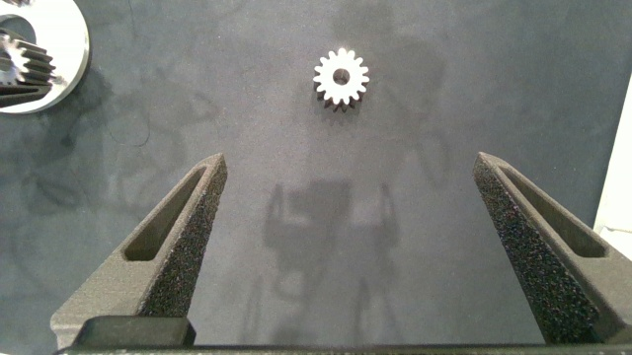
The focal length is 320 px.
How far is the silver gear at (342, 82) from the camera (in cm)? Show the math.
Physical size: about 4.9 cm
Opposite edges: (333, 51), (349, 103)
Apparent size = sqrt((349 - 333)^2 + (103 - 51)^2) = 54 px
Depth = focal length * physical size / apparent size = 320 * 4.9 / 54 = 29.0 cm
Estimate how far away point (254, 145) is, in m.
0.317
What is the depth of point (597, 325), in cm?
6.8
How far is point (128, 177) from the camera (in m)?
0.316
